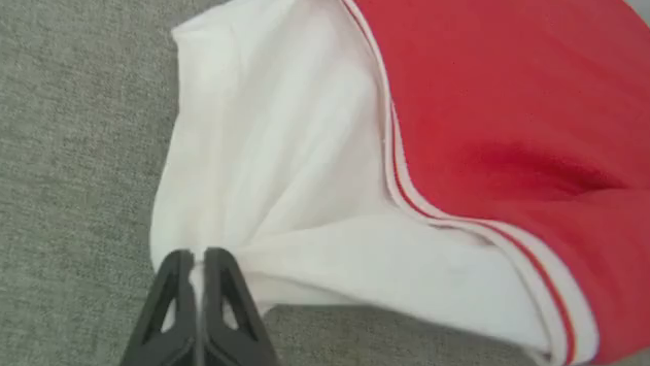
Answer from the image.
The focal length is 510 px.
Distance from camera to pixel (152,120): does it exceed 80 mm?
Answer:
yes
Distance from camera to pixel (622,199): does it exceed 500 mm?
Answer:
no
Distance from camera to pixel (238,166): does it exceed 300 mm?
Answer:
no
